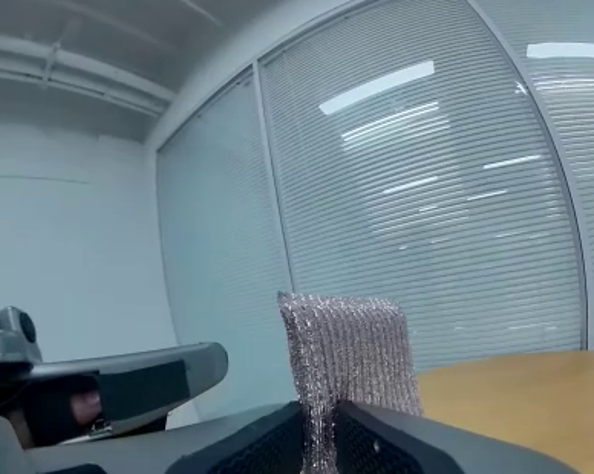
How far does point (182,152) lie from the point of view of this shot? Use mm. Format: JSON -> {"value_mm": 1531}
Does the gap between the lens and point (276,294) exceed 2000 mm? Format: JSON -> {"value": false}
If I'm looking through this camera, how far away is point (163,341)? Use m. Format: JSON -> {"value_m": 1.450}
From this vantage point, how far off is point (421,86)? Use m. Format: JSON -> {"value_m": 0.738}
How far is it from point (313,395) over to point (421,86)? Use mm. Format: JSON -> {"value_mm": 1007}
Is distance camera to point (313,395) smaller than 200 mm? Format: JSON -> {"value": true}
